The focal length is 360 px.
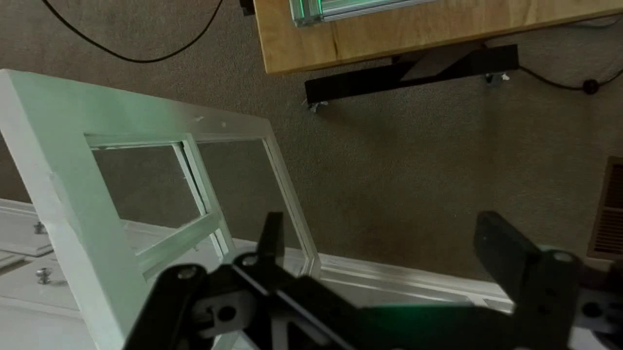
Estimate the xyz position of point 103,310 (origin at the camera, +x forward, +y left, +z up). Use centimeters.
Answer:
(26.7, 15.7, -9.9)

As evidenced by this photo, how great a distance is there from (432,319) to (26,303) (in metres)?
0.919

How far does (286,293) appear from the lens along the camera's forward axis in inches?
3.59

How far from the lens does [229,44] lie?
1178 mm

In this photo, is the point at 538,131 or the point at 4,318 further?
the point at 538,131

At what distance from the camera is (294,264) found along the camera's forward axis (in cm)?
107.7

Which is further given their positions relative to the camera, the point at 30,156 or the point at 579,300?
the point at 30,156

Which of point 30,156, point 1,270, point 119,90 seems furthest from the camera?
point 1,270

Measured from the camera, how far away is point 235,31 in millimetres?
1169

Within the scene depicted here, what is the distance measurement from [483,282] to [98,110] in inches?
49.15

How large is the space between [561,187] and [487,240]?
4.036 feet

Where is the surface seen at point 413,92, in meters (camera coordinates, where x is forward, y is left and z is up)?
(1.142, -0.318, 0.272)

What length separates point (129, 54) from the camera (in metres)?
1.216

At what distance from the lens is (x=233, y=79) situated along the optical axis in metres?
1.193

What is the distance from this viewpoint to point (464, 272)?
1229 millimetres

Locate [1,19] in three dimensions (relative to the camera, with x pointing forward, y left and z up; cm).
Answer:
(125.0, 109.3, 55.3)

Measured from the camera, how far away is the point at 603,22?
1.056 meters

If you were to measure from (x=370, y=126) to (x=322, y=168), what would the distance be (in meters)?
0.210

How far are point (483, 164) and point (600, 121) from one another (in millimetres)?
363

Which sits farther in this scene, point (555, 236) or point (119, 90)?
point (555, 236)

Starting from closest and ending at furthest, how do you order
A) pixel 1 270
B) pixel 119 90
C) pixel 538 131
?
pixel 119 90
pixel 1 270
pixel 538 131

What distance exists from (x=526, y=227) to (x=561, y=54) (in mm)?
548

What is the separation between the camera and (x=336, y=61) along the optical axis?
0.475 meters
